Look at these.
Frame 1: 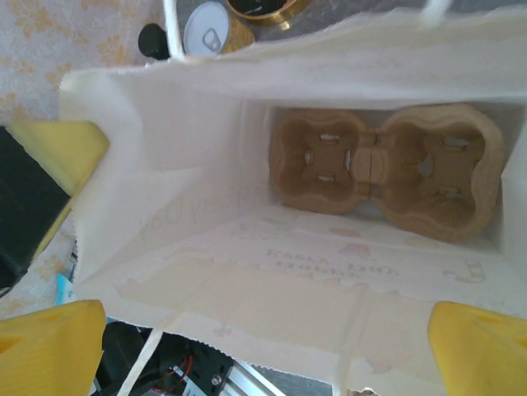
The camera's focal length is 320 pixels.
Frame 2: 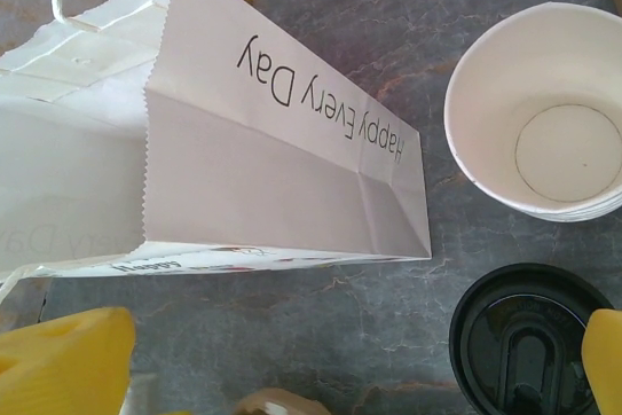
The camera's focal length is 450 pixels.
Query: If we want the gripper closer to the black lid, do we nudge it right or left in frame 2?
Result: right
